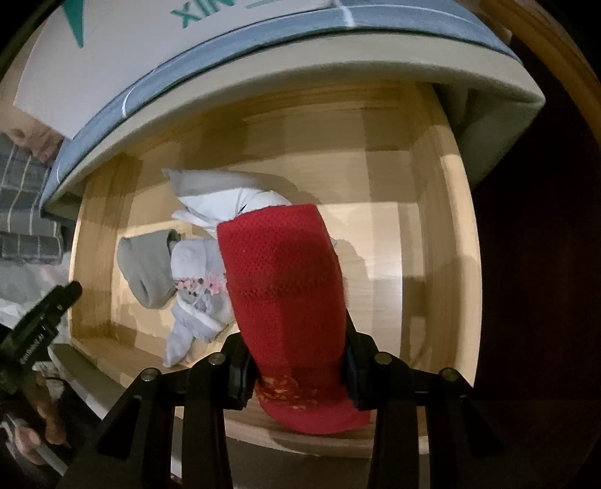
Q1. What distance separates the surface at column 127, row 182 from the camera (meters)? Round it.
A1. 0.28 m.

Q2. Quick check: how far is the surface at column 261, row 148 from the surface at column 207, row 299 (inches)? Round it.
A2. 6 in.

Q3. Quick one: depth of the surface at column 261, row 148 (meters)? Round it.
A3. 0.23 m.

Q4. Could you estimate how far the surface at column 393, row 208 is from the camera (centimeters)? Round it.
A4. 18 cm.

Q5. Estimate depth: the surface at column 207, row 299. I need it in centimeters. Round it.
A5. 18 cm.

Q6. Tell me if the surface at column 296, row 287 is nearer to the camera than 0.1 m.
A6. Yes.

